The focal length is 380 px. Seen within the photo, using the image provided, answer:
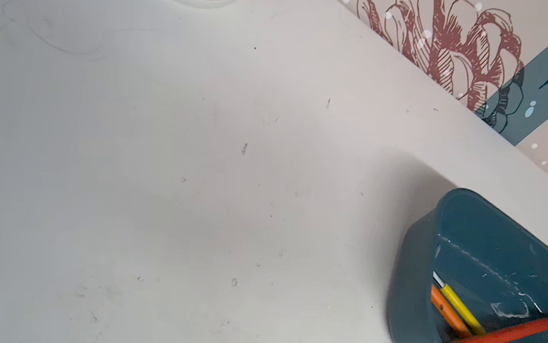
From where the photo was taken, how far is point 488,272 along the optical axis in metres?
0.388

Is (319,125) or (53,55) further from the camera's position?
(319,125)

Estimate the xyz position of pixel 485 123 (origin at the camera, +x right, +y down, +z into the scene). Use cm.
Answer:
(30.6, -6.5, 52.8)

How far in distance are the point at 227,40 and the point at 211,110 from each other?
0.080 metres

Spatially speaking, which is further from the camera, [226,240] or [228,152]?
[228,152]

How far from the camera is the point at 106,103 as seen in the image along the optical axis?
31.5 cm

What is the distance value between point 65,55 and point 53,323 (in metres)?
0.181

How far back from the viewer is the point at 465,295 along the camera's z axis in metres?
0.369

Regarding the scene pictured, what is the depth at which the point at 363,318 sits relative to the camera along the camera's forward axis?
0.319 meters

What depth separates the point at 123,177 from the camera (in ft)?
0.970

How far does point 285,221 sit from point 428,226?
128 mm

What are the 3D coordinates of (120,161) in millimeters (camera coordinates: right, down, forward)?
(-107, -5, 300)

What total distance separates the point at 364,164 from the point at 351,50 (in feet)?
0.465

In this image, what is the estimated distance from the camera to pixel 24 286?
9.62 inches

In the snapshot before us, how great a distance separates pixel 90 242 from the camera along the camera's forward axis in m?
0.268

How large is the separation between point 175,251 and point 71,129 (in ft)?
0.346

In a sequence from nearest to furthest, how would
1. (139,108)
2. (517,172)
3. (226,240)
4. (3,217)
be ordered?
(3,217)
(226,240)
(139,108)
(517,172)

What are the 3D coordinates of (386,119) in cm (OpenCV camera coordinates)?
(13.1, -5.5, 43.9)

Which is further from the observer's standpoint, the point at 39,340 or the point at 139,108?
the point at 139,108

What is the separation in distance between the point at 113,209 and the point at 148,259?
0.131 feet

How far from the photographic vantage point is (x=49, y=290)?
247 millimetres

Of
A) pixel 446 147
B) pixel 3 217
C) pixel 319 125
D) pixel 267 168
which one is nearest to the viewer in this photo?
pixel 3 217

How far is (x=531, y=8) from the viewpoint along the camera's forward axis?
0.418m
